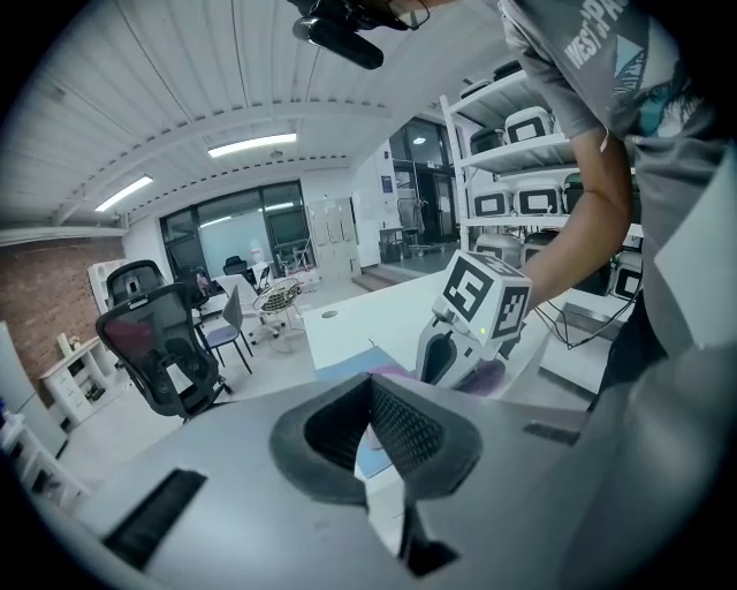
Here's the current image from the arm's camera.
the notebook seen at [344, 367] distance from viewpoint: 32.8 cm.
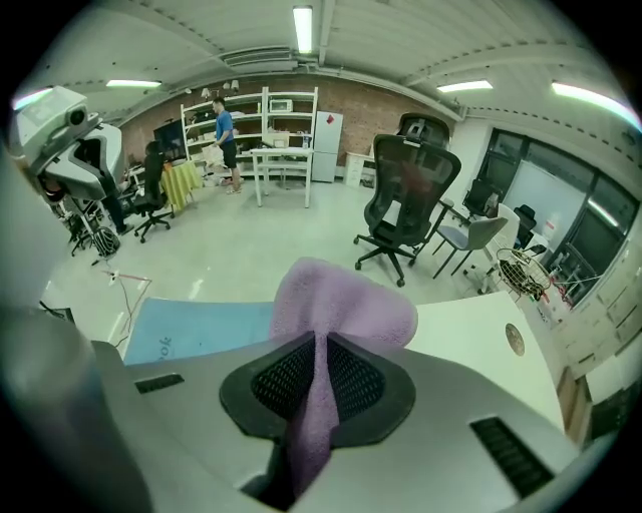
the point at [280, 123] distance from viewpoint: 258.1 cm.
